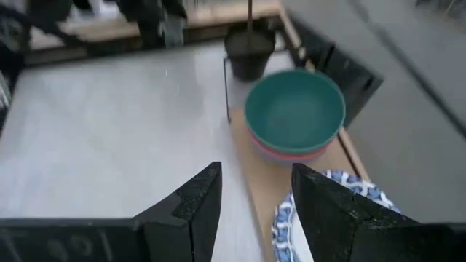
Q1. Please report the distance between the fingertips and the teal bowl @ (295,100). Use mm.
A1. 349 millimetres

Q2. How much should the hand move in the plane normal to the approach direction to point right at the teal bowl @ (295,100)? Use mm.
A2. 102 millimetres right and 43 millimetres down

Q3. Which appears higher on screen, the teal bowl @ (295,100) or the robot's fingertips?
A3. the teal bowl @ (295,100)

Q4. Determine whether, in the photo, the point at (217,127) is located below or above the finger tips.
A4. above

